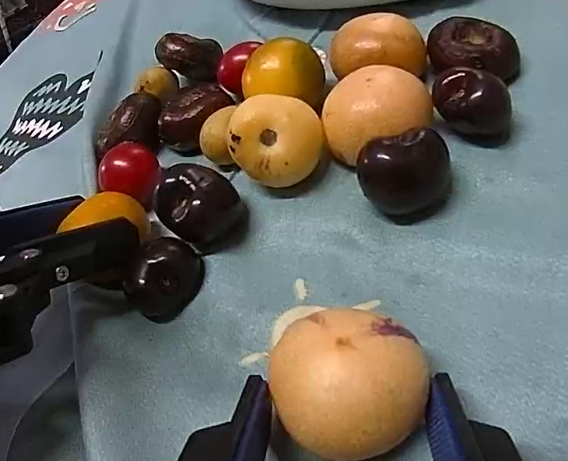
Question: Distance of the point at 373,423 from the lens? Measure in inches. Answer in a sentence.
Answer: The camera sees the point at 373,423 at a depth of 4 inches.

Question: how far is the point at 373,423 from the point at 55,329 in real life
Measure in inches. Answer in a sentence.
Answer: Measured in 3D, the distance from the point at 55,329 to the point at 373,423 is 6 inches.

Question: Give me the depth of the point at 135,275. Measure in inches. Answer in a sentence.
Answer: Seen from the camera, the point at 135,275 lies at a depth of 7 inches.

Question: what is distance of the point at 176,207 to the camera
Measure in inches. Answer in a sentence.
Answer: The z-distance from the camera to the point at 176,207 is 7 inches.

Question: I need to know which is nearer the camera, the point at 55,329 or the point at 189,366. Answer in a sentence.
Answer: Comparing the point at 55,329 with the point at 189,366, the nearer to the camera is the point at 189,366.

Question: Along the viewing direction, how far away is the point at 355,224? Measure in inches. Answer in a sentence.
Answer: The camera is separated from the point at 355,224 by 7 inches.

Question: I'd like the distance from the camera to the point at 285,165. Measure in inches. Answer in a sentence.
Answer: Measured from the camera, the point at 285,165 is 7 inches away.

